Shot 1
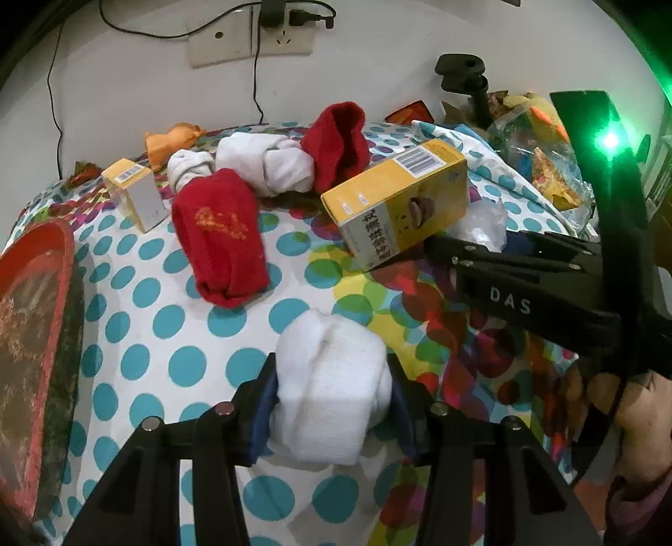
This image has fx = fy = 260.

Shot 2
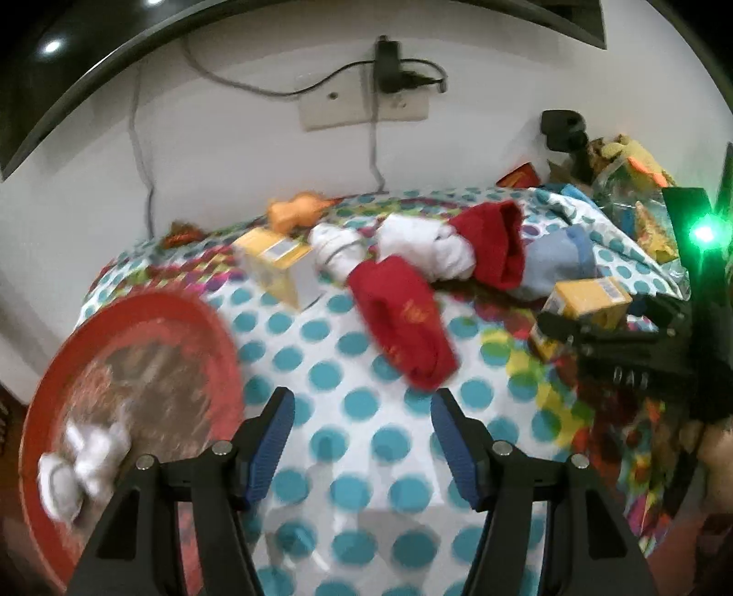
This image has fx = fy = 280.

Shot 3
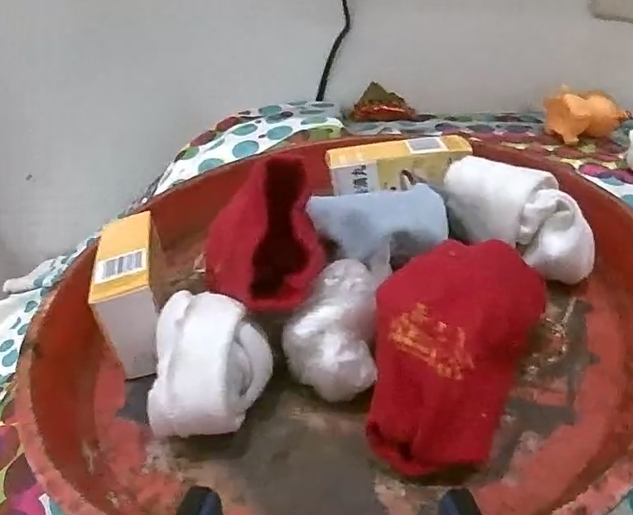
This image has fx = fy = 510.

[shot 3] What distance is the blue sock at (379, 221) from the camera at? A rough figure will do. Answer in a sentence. The camera is separated from the blue sock at (379, 221) by 23cm.
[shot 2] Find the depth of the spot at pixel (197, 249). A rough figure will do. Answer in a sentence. The camera depth at the spot at pixel (197, 249) is 34cm.
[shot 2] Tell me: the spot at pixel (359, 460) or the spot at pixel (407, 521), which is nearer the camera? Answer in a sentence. Weighing the spot at pixel (359, 460) against the spot at pixel (407, 521) for camera distance, the nearer is the spot at pixel (407, 521).
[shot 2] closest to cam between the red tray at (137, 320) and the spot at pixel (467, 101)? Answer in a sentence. Weighing the red tray at (137, 320) against the spot at pixel (467, 101) for camera distance, the nearer is the red tray at (137, 320).
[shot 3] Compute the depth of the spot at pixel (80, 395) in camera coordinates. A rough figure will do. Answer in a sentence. From the lens, the spot at pixel (80, 395) is about 22cm away.
